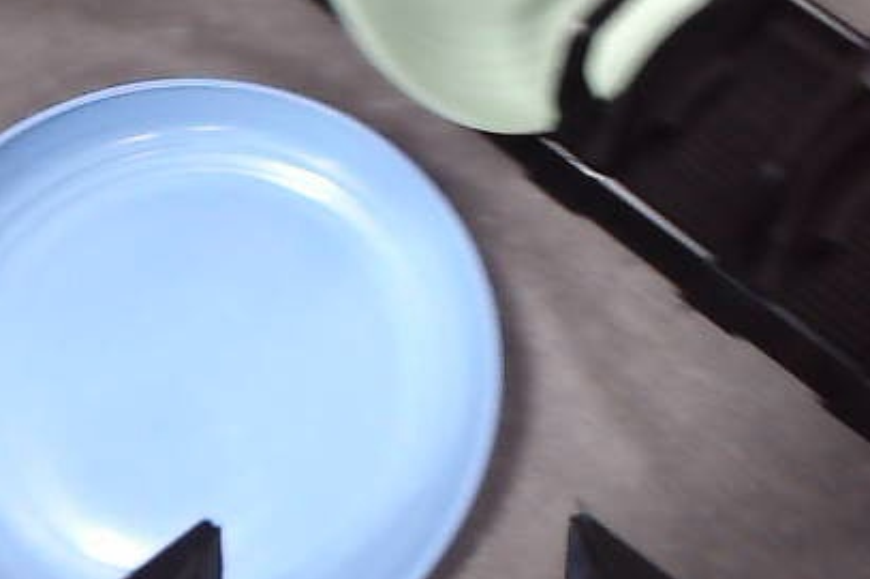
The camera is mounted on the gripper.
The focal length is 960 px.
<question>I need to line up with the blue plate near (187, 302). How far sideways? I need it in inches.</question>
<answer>left: 2.7 in</answer>
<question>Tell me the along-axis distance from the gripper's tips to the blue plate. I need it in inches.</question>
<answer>7.8 in</answer>
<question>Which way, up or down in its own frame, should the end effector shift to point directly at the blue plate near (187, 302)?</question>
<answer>down</answer>
